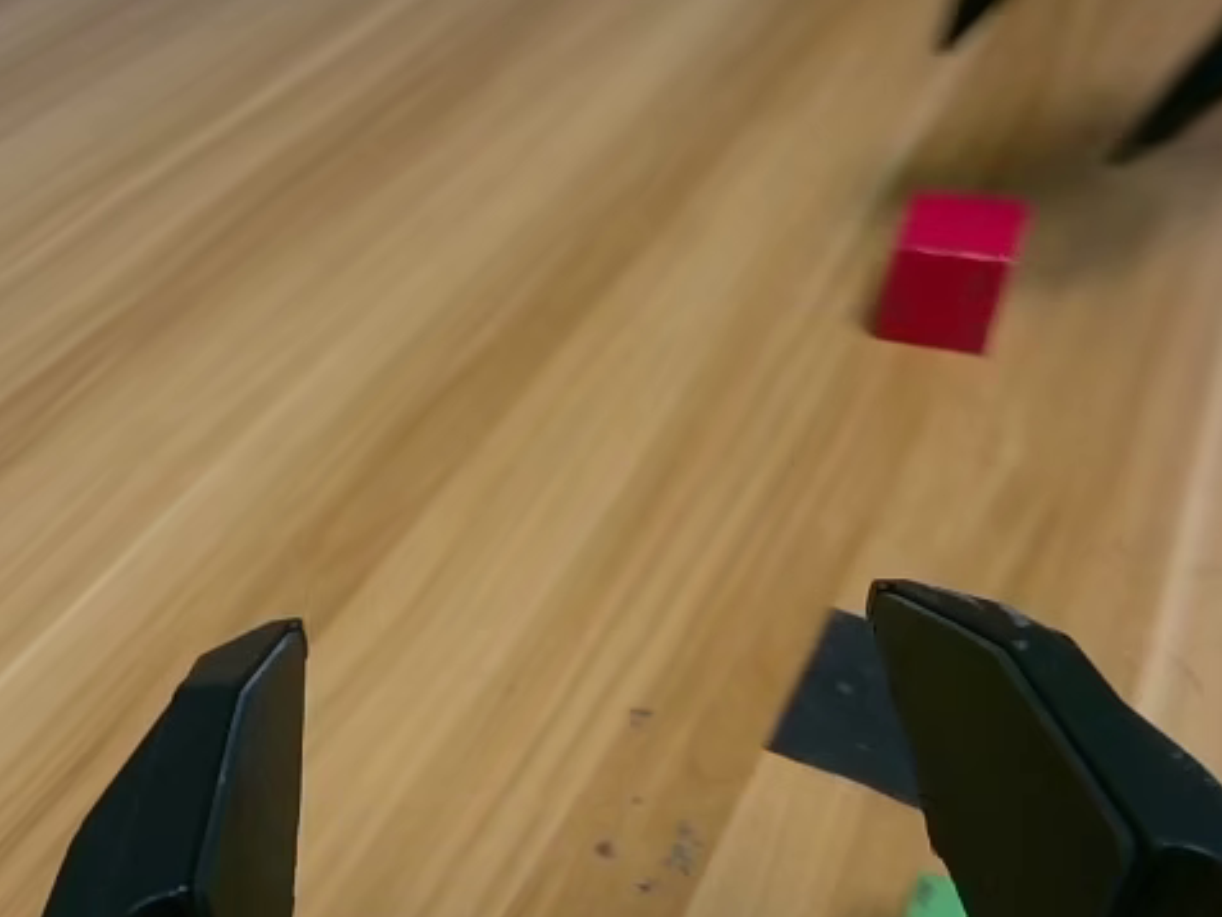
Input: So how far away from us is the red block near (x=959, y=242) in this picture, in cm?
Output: 34.5 cm.
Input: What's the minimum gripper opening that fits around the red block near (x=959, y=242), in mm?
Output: 37 mm.
